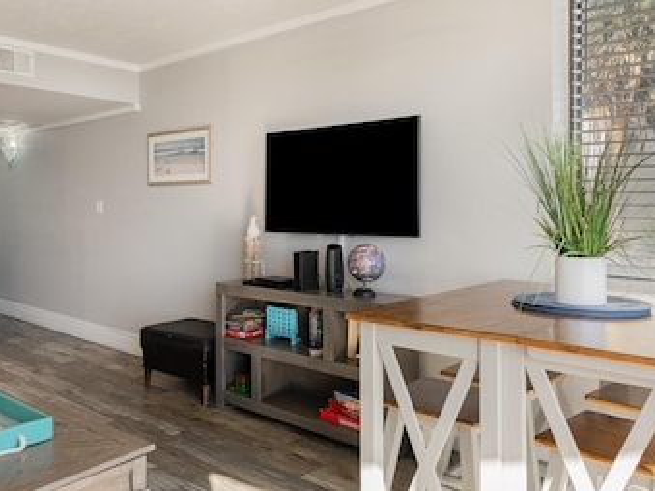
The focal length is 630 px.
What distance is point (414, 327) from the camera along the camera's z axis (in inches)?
69.3

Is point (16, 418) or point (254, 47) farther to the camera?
point (254, 47)

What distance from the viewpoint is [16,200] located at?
623 cm

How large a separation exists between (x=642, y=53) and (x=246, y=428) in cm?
264

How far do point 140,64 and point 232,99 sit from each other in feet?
3.56

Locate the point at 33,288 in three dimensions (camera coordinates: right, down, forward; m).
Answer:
(-2.91, 0.43, 6.04)

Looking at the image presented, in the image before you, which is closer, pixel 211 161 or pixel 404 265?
pixel 404 265

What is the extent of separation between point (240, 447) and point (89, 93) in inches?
112

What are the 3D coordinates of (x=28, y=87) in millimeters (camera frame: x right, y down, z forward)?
(-2095, -1099, 4153)

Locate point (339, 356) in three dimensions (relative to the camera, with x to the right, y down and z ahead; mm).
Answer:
(46, 551, 3253)

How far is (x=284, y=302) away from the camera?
349 centimetres

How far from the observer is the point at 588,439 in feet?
6.08

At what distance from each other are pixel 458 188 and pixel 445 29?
813 mm

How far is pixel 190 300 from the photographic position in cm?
456

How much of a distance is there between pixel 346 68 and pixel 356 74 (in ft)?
0.27

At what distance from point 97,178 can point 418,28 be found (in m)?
3.20

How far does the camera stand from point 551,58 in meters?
2.88

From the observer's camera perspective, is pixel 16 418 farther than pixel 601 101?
No

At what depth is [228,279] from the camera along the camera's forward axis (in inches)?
169

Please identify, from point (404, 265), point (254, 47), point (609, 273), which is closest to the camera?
point (609, 273)

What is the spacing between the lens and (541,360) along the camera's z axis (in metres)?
1.64

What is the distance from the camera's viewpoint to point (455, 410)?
5.82ft

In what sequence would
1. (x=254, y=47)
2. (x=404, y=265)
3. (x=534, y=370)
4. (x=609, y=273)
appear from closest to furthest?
1. (x=534, y=370)
2. (x=609, y=273)
3. (x=404, y=265)
4. (x=254, y=47)
